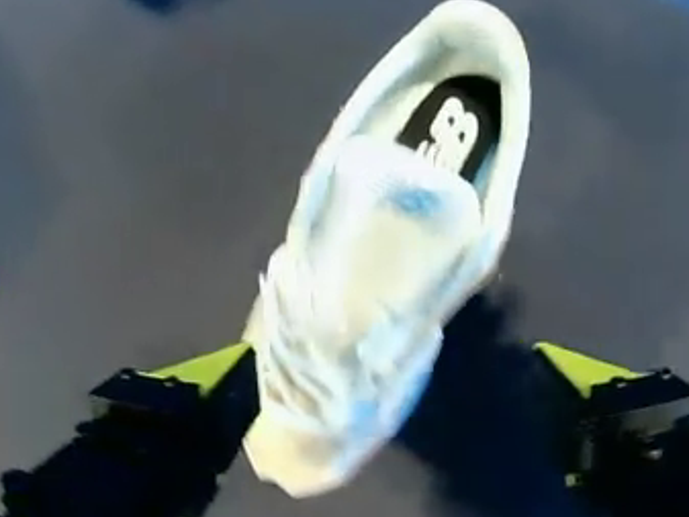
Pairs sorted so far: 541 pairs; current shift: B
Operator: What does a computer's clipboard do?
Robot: It temporarily holds something you have copied or cut so you can paste it elsewhere.
Operator: how far away is the surface at (575,509) from the camera in this shot
Measure in inches. Digits only.
Robot: 9.8
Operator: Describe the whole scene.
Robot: A white shoe with some bluish patches lies at an angle on a plain grey surface, with a black and white design visible inside its opening. Two dark gripper jaws with yellow-green tips come in from the lower left and lower right. The picture is a bit blurry, and there is a dark shadow to the right of the shoe.
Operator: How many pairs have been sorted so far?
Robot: So far, 541 pairs have been sorted.
Operator: Estimate the camera's range to the surface at (324,246). Measure in inches. Digits only.
Robot: 7.4
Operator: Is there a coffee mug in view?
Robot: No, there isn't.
Operator: Depth reading at the surface at (289,481) (inches)? Digits only.
Robot: 8.7
Operator: Compared with the dark insole near (452,123), is the surface at (260,117) closer to the camera? Yes or no?
Robot: no
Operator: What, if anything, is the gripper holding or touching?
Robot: Possibly the white shoe, near its left jaw
